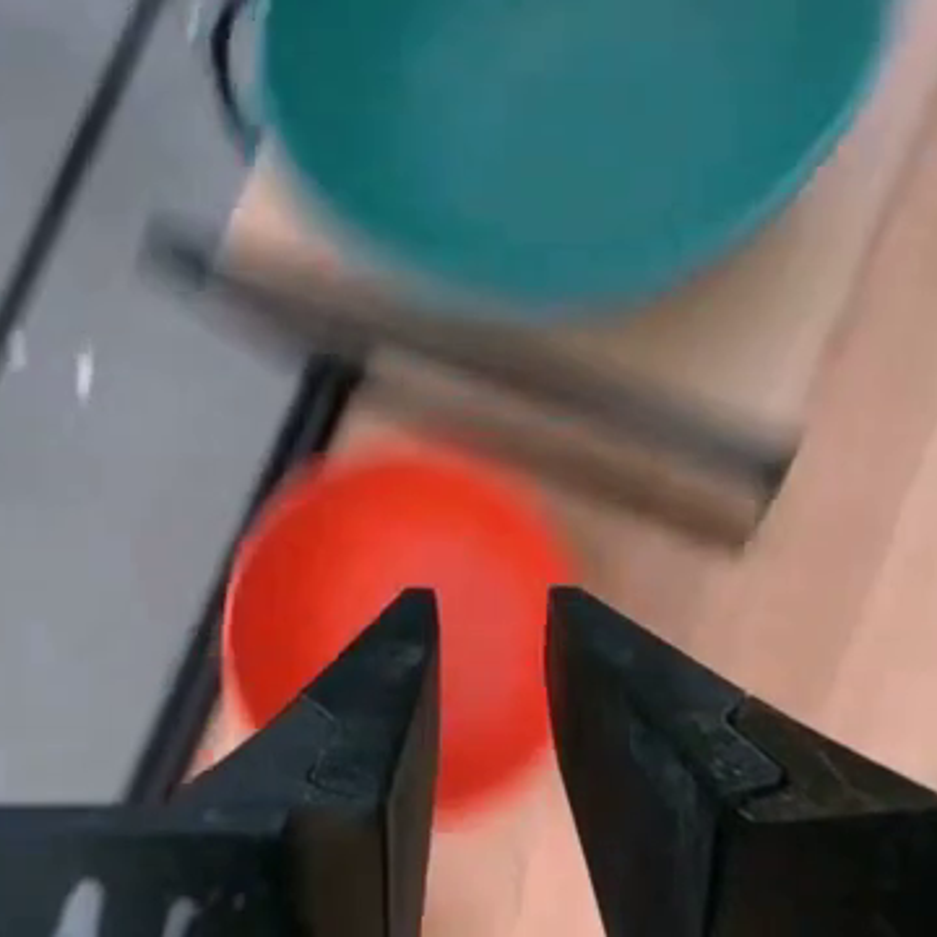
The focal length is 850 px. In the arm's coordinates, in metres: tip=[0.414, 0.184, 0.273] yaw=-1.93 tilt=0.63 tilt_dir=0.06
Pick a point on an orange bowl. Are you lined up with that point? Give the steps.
Orange bowl: pixel (396, 519)
Where the gripper would land if lowered straight down: (636, 649)
Error right in the image ≈ -0.105 m
Error up in the image ≈ 0.062 m
Image right, in the arm's axes = (cos(yaw), sin(yaw)) = (cos(-1.93), sin(-1.93)) = (-0.352, -0.936)
Image up, in the arm's axes = (-sin(yaw), cos(yaw)) = (0.936, -0.352)
Move = error right × image right + error up × image up = -0.105 × (-0.352, -0.936) + 0.062 × (0.936, -0.352) = (0.095, 0.076) m
Target = tip + move = (0.414, 0.184) + (0.095, 0.076) = (0.509, 0.260) m
Distance to move = √(0.095² + 0.076²) = 0.122 m
Lined up (within 0.02 m)? 0.122 ≥ 0.02, so no
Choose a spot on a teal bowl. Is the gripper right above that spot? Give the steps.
Teal bowl: pixel (553, 147)
Where the gripper would land if lowered straight down: (636, 649)
Error right in the image ≈ -0.007 m
Error up in the image ≈ 0.146 m
Image right, in the arm's axes = (cos(yaw), sin(yaw)) = (cos(-1.93), sin(-1.93)) = (-0.352, -0.936)
Image up, in the arm's axes = (-sin(yaw), cos(yaw)) = (0.936, -0.352)
Move = error right × image right + error up × image up = -0.007 × (-0.352, -0.936) + 0.146 × (0.936, -0.352) = (0.139, -0.045) m
Target = tip + move = (0.414, 0.184) + (0.139, -0.045) = (0.553, 0.139) m
Distance to move = √(0.139² + (-0.045)²) = 0.146 m
Lined up (within 0.02 m)? 0.146 ≥ 0.02, so no
